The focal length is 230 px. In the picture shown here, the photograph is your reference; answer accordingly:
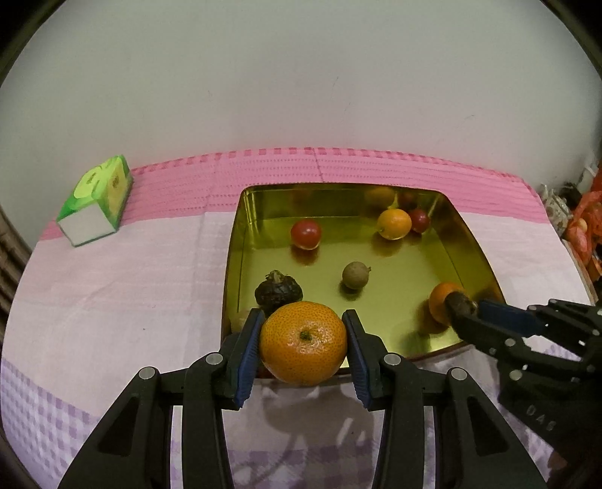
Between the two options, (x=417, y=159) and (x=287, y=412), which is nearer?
(x=287, y=412)

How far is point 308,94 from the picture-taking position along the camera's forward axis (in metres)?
0.30

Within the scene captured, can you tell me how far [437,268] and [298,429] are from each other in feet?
0.70

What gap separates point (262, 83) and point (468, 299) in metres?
0.37

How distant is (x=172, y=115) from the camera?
0.948ft

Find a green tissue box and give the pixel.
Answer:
[96,207]

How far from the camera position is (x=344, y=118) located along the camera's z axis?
13.21 inches

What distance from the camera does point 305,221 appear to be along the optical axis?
22.4cm

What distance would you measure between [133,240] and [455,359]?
1.246 ft

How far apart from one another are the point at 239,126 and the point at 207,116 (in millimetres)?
59

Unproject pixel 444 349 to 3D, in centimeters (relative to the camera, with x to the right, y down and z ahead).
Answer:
(9.6, 6.5, 12.7)

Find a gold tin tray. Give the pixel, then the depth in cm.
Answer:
(467,241), 20.2 cm

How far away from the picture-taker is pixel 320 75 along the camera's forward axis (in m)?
0.28

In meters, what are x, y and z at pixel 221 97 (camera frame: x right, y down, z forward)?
(-0.127, -0.246, 0.287)

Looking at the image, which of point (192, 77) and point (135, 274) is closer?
point (135, 274)

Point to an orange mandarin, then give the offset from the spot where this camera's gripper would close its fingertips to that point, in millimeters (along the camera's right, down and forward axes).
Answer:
(303, 343), offset (1, 2, -40)

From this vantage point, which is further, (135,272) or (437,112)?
(437,112)

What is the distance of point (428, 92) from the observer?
29.0 centimetres

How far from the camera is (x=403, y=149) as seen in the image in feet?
1.25

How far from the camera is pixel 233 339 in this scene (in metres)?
0.09
